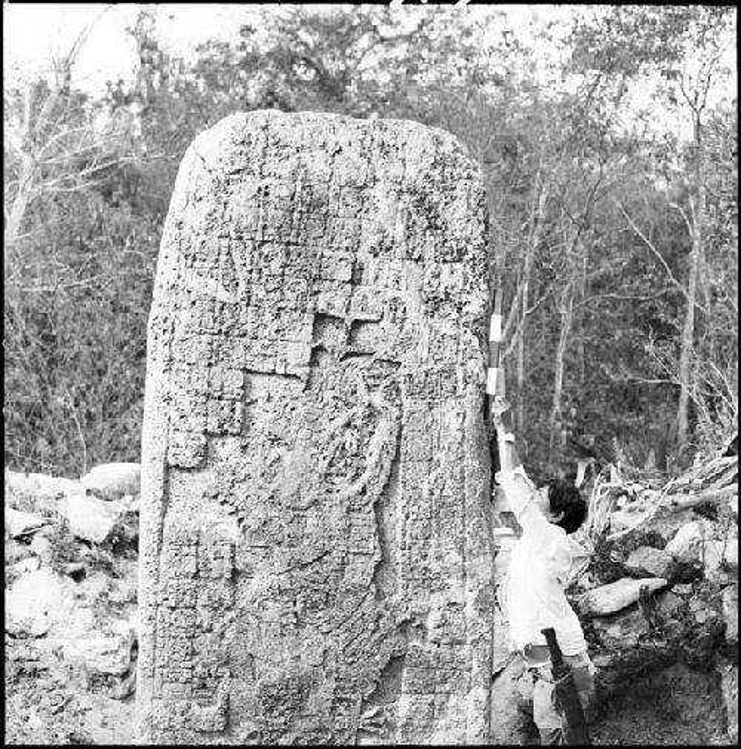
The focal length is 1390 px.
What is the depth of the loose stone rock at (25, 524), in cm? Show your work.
Edge pixels: (5, 522), (46, 522)
Physical span ~ 21.5 cm
Span in pixels = 46 - 5 = 41 px
Depth = focal length * physical span / span in pixels = 1390 * 21.5 / 41 = 728.9 cm
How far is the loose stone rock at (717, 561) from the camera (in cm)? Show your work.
Edge pixels: (719, 540), (719, 584)
Physical span ~ 22.4 cm
Span in pixels = 584 - 540 = 44 px
Depth = focal length * physical span / span in pixels = 1390 * 22.4 / 44 = 707.6 cm
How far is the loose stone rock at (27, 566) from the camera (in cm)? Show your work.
Edge pixels: (10, 569), (40, 560)
Physical span ~ 15.6 cm
Span in pixels = sqrt((40 - 10)**2 + (569 - 560)**2) = 31 px
Depth = focal length * physical span / span in pixels = 1390 * 15.6 / 31 = 699.5 cm
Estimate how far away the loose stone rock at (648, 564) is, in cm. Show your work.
Edge pixels: (628, 554), (673, 566)
Physical span ~ 23.8 cm
Span in pixels = sqrt((673 - 628)**2 + (566 - 554)**2) = 47 px
Depth = focal length * physical span / span in pixels = 1390 * 23.8 / 47 = 703.9 cm
